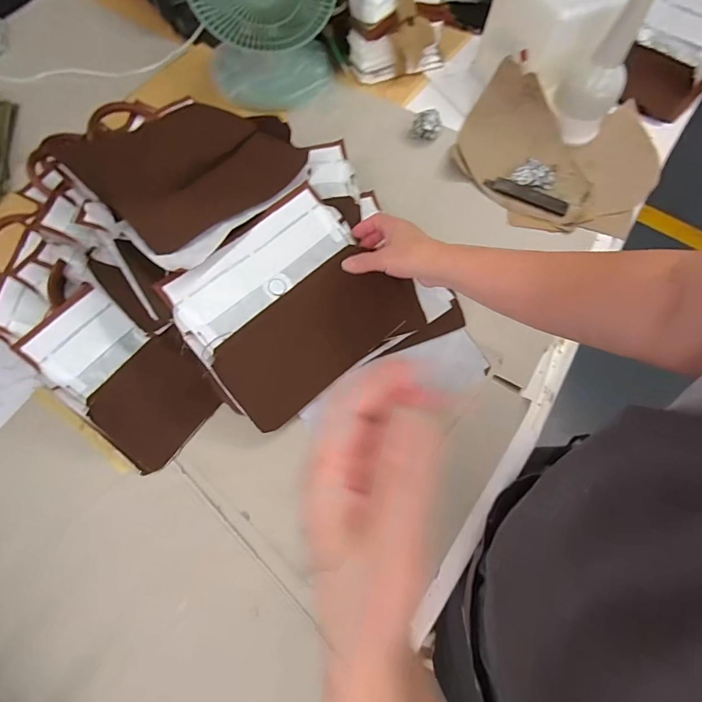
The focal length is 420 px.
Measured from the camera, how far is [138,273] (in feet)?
1.552

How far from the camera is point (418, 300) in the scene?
0.578 metres

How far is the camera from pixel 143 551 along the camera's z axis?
488 millimetres

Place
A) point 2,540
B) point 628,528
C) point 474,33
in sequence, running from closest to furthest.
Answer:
point 628,528 < point 2,540 < point 474,33

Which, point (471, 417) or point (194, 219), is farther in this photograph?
point (471, 417)

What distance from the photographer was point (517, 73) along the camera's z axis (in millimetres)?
685

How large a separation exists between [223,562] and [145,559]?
9.0cm

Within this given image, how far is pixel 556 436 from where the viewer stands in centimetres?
67.3

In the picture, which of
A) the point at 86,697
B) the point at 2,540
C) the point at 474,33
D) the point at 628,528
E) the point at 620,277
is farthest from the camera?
the point at 474,33

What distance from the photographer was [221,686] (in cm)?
44.1

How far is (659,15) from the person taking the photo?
0.741 metres

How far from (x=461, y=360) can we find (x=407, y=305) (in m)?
0.105

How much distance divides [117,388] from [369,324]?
0.327 m

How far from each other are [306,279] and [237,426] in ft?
0.685

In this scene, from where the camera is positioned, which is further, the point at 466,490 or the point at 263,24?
the point at 263,24

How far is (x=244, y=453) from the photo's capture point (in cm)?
52.8

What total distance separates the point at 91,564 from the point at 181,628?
0.425 ft

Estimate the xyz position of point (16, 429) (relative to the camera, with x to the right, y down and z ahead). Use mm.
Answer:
(-436, 102, 535)

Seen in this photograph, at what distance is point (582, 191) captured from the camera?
2.217ft

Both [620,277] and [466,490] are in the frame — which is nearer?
[620,277]

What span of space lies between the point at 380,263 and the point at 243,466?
29.9 cm

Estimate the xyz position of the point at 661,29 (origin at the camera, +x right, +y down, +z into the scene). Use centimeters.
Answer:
(54.9, -56.9, 75.0)

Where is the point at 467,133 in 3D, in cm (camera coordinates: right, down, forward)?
(19.4, -36.6, 70.4)
